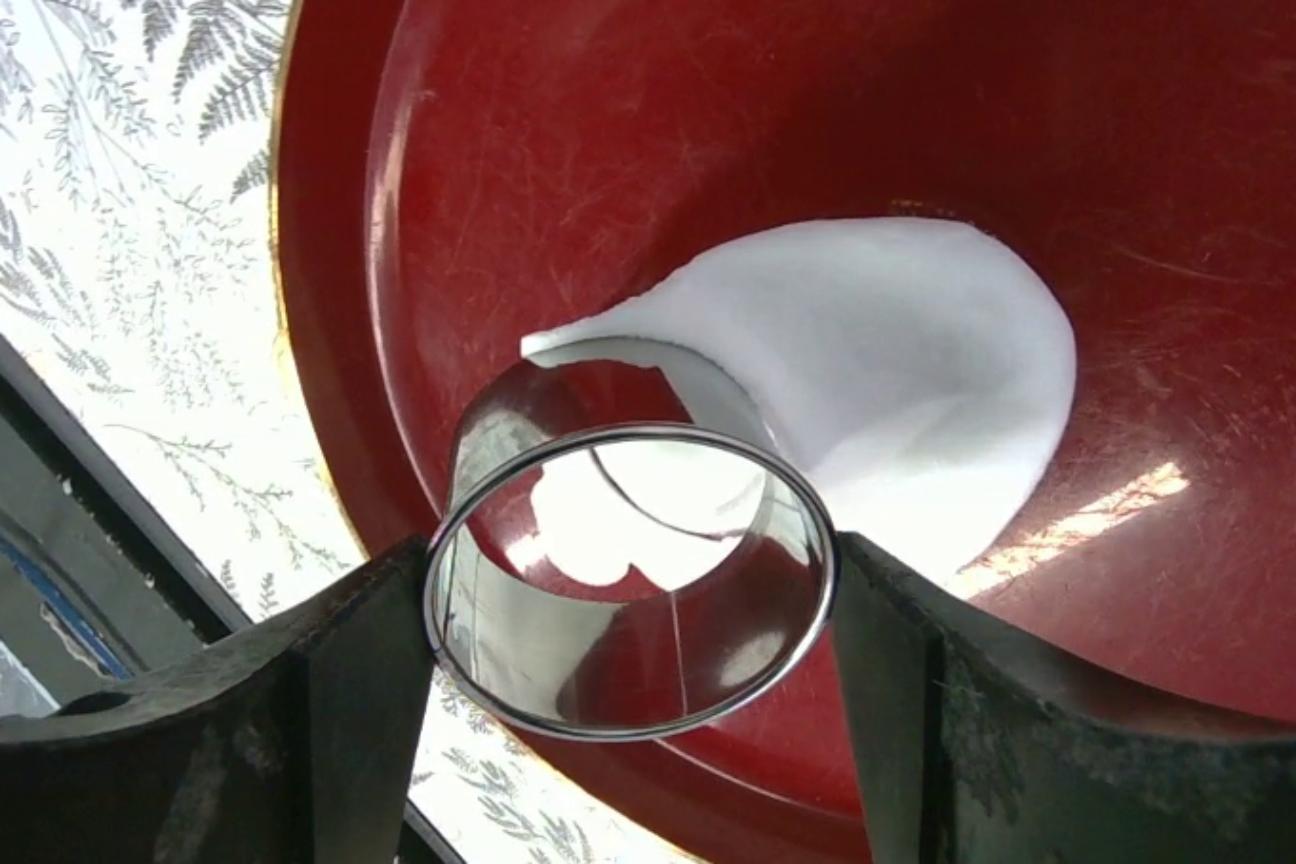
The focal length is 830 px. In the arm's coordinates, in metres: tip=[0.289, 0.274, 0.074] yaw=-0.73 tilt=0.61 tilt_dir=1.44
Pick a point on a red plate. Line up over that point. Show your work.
Red plate: pixel (1177, 132)
Spot straight below the gripper: (734, 428)
Error right in the image ≈ 0.083 m
Error up in the image ≈ 0.070 m
Image right, in the arm's axes = (cos(yaw), sin(yaw)) = (cos(-0.73), sin(-0.73)) = (0.745, -0.667)
Image up, in the arm's axes = (-sin(yaw), cos(yaw)) = (0.667, 0.745)
Move = error right · image right + error up · image up = 0.083 · (0.745, -0.667) + 0.070 · (0.667, 0.745) = (0.109, -0.003) m
Goal = tip + move = (0.289, 0.274) + (0.109, -0.003) = (0.398, 0.271) m
Length of the move = √(0.109² + (-0.003)²) = 0.109 m
Lined up before moving (within 0.02 m)? 0.109 ≥ 0.02, so no
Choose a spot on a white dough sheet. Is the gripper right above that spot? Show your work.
White dough sheet: pixel (883, 326)
Spot straight below the gripper: (734, 428)
Error right in the image ≈ 0.036 m
Error up in the image ≈ 0.036 m
Image right, in the arm's axes = (cos(yaw), sin(yaw)) = (cos(-0.73), sin(-0.73)) = (0.745, -0.667)
Image up, in the arm's axes = (-sin(yaw), cos(yaw)) = (0.667, 0.745)
Move = error right · image right + error up · image up = 0.036 · (0.745, -0.667) + 0.036 · (0.667, 0.745) = (0.051, 0.003) m
Goal = tip + move = (0.289, 0.274) + (0.051, 0.003) = (0.340, 0.277) m
Length of the move = √(0.051² + 0.003²) = 0.051 m
Lined up (within 0.02 m)? 0.051 ≥ 0.02, so no
